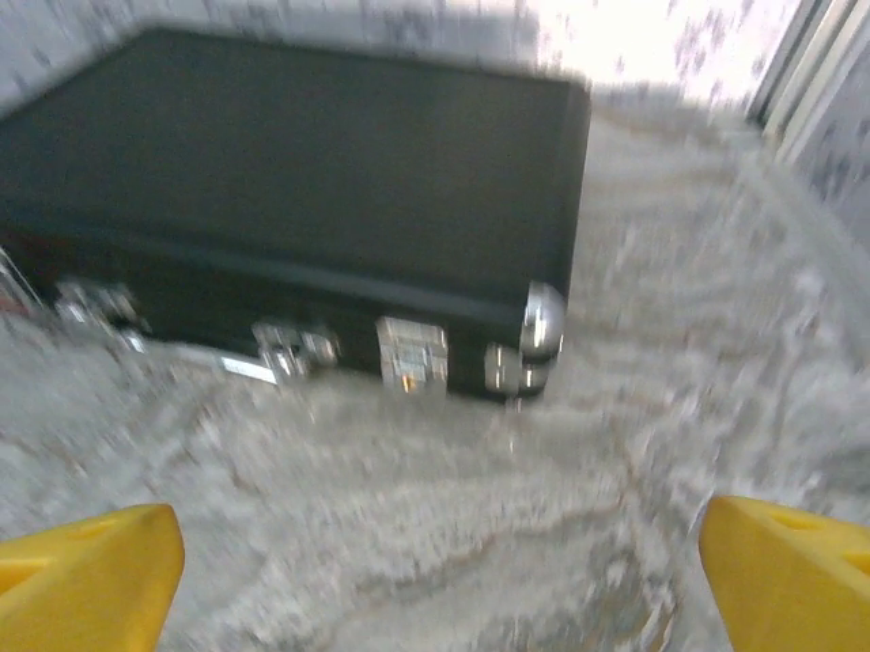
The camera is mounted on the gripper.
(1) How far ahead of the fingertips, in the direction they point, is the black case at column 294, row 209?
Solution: 15.0 cm
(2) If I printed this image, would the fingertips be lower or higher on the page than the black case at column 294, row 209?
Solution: lower
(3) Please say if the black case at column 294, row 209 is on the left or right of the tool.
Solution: left
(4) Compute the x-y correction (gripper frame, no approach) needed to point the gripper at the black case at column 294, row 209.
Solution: 5.9 cm left / 2.2 cm up
